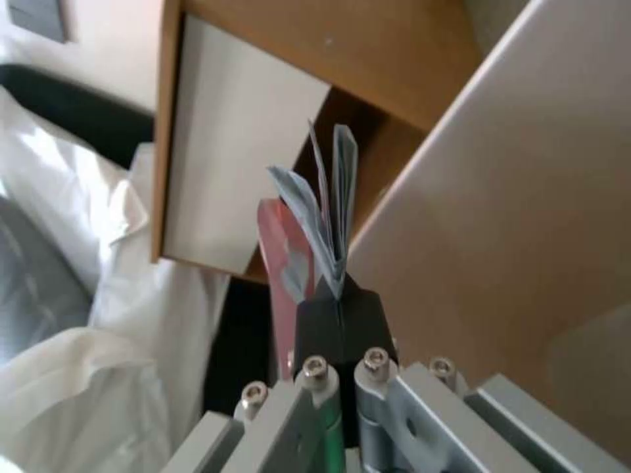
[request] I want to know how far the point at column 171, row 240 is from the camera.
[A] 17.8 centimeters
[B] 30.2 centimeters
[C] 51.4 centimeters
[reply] C
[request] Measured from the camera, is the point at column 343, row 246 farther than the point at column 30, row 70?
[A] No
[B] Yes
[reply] A
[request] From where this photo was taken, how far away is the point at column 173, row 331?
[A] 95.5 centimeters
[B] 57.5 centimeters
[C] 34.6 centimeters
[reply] B
